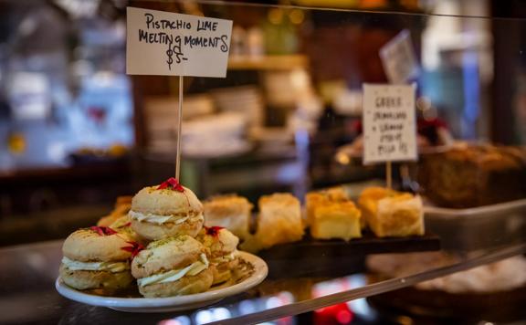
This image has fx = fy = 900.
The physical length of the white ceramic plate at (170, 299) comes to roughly 0.164m.
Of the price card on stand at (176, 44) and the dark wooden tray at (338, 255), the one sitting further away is the dark wooden tray.
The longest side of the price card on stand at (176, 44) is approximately 0.089m.
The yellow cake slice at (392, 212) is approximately 0.050m in width.
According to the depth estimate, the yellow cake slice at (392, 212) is 0.927m from the camera.
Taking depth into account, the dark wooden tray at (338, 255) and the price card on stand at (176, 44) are 0.282m apart.
